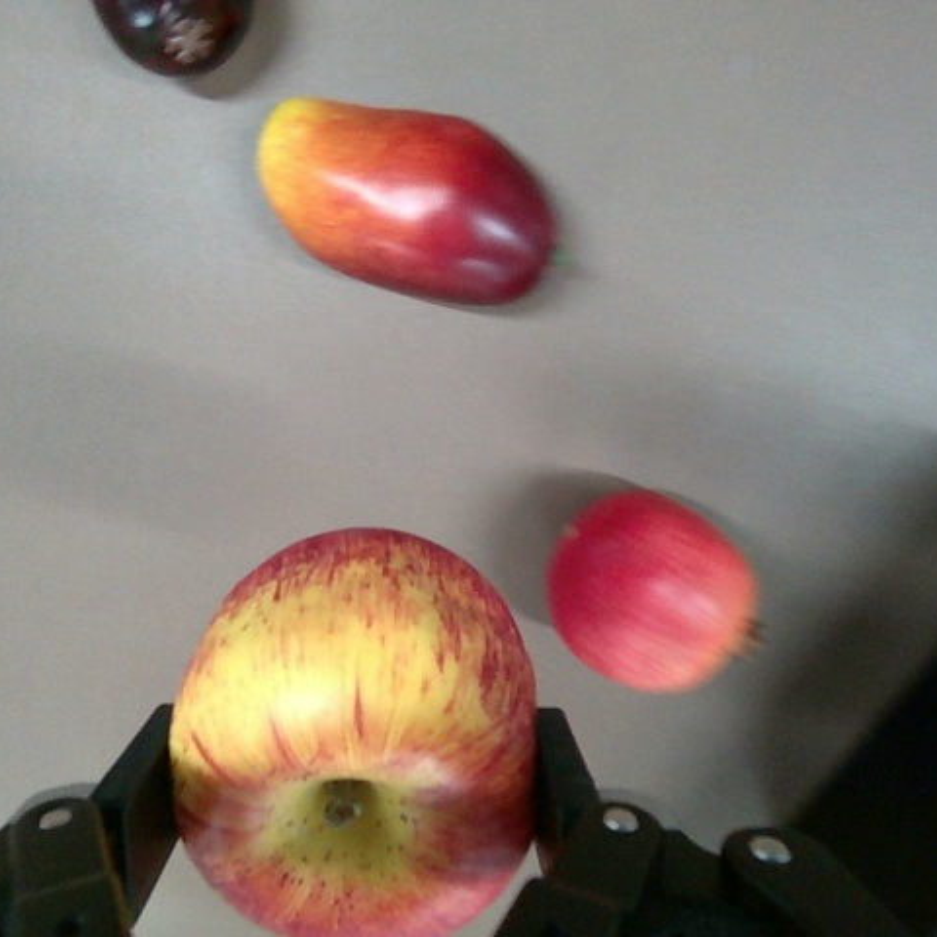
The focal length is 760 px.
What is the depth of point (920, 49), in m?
0.281
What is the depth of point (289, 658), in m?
0.121
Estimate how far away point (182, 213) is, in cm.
33.1
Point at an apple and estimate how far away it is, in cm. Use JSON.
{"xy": [354, 717], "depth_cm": 11.8}
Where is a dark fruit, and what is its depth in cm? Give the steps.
Position in the image: (176, 38)
Edges: (114, 38), (241, 38)
Apparent size = 241 - 114 = 127 px
True size ≈ 4.7 cm
Depth = focal length * true size / apparent size = 760 * 4.7 / 127 = 28.1 cm
